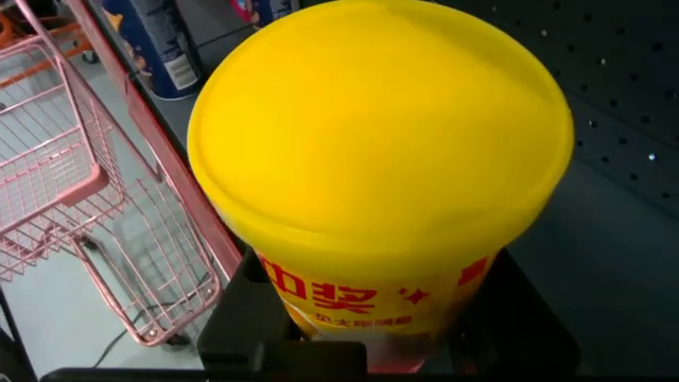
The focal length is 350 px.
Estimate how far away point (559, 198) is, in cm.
29.5
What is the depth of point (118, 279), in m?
1.22
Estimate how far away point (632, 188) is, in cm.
29.2
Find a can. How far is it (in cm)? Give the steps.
Position in the image: (146, 22)
Opposite edges: (130, 56), (186, 28)
Size in the image = √((186 − 130)² + (56 − 28)²) = 63 px
True size ≈ 6.1 cm
Depth = focal length × true size / size in the image = 350 × 6.1 / 63 = 33.9 cm
